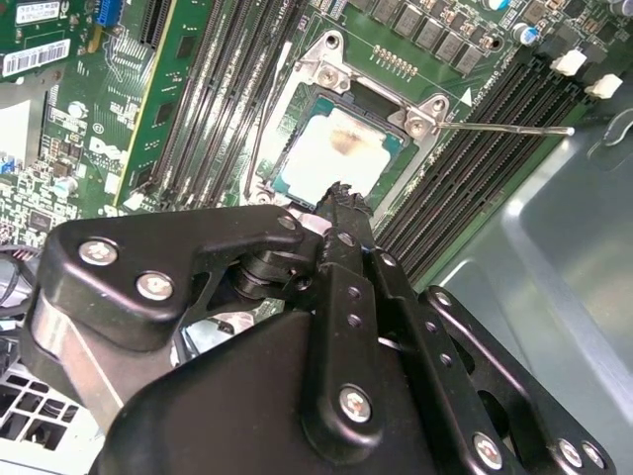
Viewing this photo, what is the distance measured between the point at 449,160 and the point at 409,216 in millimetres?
36

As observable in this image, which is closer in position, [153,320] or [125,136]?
[153,320]

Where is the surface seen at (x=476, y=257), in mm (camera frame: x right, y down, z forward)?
(89, 12, 215)

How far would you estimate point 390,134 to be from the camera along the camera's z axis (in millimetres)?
184

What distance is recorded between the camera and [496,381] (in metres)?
0.100

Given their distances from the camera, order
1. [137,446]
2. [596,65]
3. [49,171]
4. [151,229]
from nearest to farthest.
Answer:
1. [137,446]
2. [151,229]
3. [596,65]
4. [49,171]

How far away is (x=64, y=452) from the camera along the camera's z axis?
22.6 centimetres

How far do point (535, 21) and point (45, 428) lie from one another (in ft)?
1.076

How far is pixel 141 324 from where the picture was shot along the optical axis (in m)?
0.064

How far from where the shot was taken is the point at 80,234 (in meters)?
0.070

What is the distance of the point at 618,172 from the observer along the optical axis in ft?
0.524

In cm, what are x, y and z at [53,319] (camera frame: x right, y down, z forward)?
(-4.5, 1.4, 6.7)

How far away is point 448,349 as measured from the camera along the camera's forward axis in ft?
0.292

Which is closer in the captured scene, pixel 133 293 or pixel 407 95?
pixel 133 293

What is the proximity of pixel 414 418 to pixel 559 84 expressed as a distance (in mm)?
162

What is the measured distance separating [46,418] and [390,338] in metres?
0.241

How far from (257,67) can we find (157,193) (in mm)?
83

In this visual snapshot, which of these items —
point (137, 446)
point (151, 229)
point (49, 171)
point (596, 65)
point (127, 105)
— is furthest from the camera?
point (49, 171)

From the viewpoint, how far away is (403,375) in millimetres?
84

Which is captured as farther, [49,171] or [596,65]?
[49,171]

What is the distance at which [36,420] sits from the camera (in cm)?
23.1

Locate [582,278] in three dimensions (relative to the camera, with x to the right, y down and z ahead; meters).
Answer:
(0.106, 0.017, 0.154)

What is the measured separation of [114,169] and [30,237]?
0.257 feet
